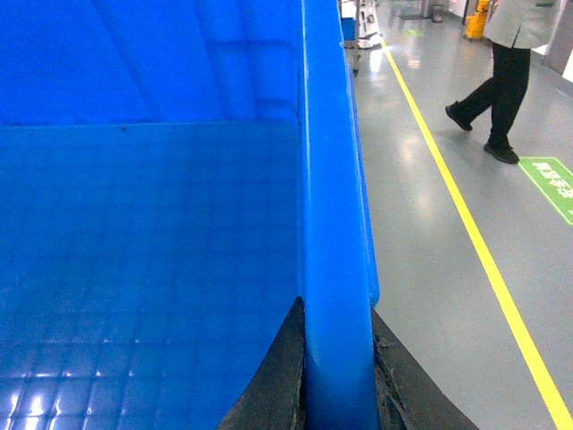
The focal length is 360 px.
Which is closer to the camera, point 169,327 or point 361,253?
point 361,253

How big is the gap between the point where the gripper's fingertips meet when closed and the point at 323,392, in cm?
3.1

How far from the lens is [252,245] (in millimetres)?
270

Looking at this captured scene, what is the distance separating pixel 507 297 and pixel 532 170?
3.702ft

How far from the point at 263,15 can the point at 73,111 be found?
0.199m

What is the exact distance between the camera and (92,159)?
1.015ft

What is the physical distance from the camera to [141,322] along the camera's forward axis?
0.233 m

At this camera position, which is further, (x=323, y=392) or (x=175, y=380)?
(x=175, y=380)

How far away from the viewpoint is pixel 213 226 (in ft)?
0.891

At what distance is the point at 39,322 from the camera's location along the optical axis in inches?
10.13

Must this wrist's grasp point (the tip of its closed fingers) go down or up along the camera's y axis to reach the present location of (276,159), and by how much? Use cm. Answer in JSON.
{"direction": "up", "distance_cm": 7.6}

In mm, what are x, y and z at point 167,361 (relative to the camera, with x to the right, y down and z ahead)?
(-82, 91, 235)

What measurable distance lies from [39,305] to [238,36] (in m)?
0.242

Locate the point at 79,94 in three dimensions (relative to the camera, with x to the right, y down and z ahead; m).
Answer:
(-0.183, -0.109, 0.307)

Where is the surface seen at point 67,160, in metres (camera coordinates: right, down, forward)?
(-0.196, -0.054, 0.312)

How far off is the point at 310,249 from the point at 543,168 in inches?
100.25

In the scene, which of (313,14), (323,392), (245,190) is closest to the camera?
(323,392)

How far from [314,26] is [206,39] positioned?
14.9 cm

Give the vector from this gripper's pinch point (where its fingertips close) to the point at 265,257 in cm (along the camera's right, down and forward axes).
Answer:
(-3.0, 0.3, 16.6)

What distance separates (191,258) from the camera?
25.5cm

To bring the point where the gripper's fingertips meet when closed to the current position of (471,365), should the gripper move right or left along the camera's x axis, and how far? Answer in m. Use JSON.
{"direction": "right", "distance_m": 0.571}

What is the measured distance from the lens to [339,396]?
0.072m

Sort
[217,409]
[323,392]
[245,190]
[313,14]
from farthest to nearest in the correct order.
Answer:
[245,190], [217,409], [313,14], [323,392]

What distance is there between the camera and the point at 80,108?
0.317 meters

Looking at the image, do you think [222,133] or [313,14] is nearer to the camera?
[313,14]

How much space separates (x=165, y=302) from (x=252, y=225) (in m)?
0.084

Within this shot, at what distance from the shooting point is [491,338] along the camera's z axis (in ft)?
4.072
